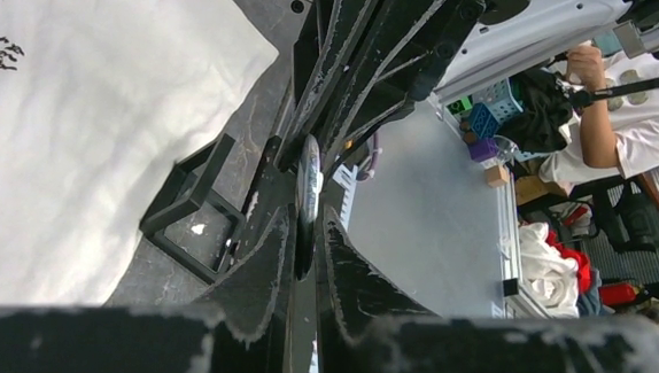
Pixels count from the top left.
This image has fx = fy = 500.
Between pixel x=567, y=100 and pixel x=2, y=101, the one lying at greater depth is pixel x=567, y=100.
Between pixel x=480, y=54 and pixel x=361, y=157, the one lying at greater depth is pixel x=361, y=157.
Between pixel x=382, y=32 and pixel x=171, y=41, the one lying at greater depth is pixel x=171, y=41.
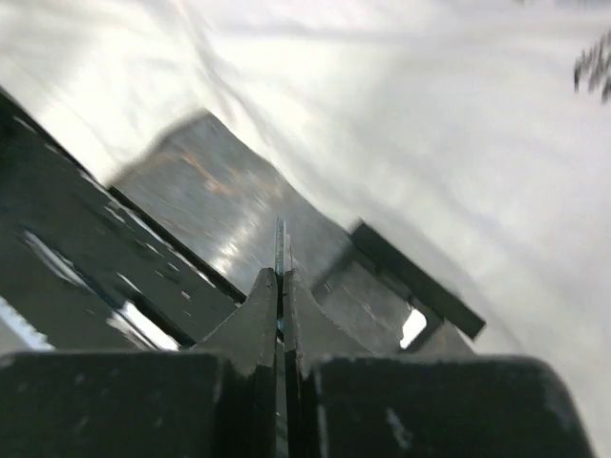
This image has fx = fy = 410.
Between pixel x=590, y=320 and pixel x=72, y=272, the one lying at greater depth is pixel x=72, y=272.
Between pixel x=170, y=271 and pixel x=581, y=88, the one lying at greater depth is pixel x=170, y=271.
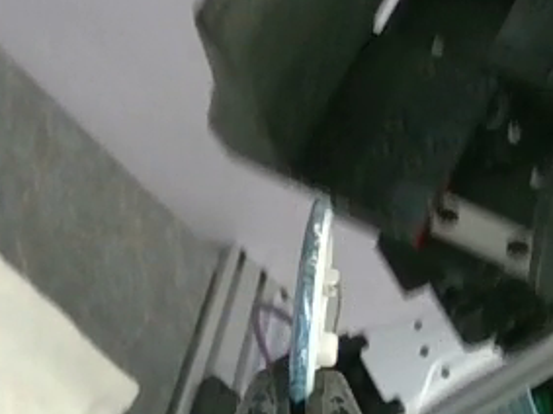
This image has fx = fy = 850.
Between pixel x=88, y=231 and pixel x=311, y=53, the one lying at greater depth is pixel x=88, y=231.
Between pixel x=225, y=264 and pixel x=0, y=352, the one lying at greater depth is pixel x=225, y=264.
